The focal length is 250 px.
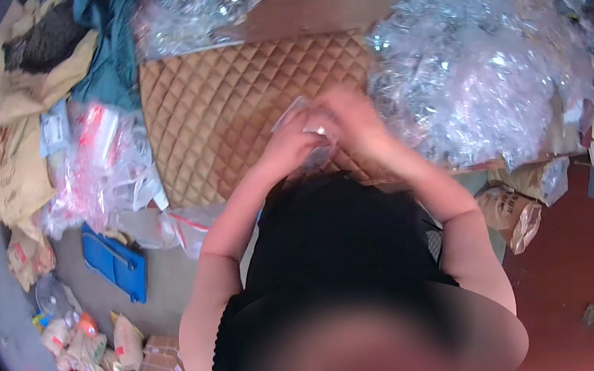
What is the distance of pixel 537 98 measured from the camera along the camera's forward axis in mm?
492

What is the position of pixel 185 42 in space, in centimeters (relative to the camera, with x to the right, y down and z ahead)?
(-32.2, -38.0, 54.3)

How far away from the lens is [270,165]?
0.41 meters

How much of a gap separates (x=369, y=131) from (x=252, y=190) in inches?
8.09

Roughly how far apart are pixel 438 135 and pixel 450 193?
298 mm

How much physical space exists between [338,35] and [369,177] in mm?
405

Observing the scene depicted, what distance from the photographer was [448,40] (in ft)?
1.55

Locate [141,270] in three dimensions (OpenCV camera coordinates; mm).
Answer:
(-1177, 630, 1494)

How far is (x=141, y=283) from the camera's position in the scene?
1527 millimetres

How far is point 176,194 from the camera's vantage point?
0.66m

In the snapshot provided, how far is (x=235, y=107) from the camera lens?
61.2cm

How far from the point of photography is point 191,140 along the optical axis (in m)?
0.62

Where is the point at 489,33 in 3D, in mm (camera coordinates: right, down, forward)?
(544, -447, 448)

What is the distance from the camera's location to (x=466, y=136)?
0.56 m

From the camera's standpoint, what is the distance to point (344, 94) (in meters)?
0.33

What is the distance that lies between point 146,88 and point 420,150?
744 millimetres

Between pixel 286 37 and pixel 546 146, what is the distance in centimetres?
106.6
